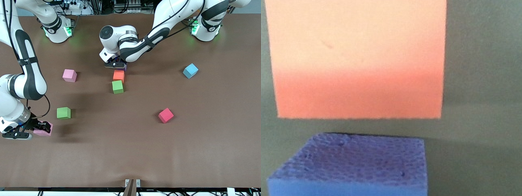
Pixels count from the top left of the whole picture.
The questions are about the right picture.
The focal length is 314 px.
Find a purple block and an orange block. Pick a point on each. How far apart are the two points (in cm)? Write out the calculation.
Purple block: pixel (348, 191), depth ≈ 11.0 cm
Orange block: pixel (360, 26), depth ≈ 10.1 cm
Gap in the image plane ≈ 5.6 cm
Depth gap = 11.0 - 10.1 = 0.9 cm
Total distance = sqrt(gap in the image plane^2 + depth gap^2) = sqrt(5.6^2 + 0.9^2) = 5.7 cm
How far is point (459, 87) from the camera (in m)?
0.161
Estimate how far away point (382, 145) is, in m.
0.154
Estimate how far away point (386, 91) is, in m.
0.106
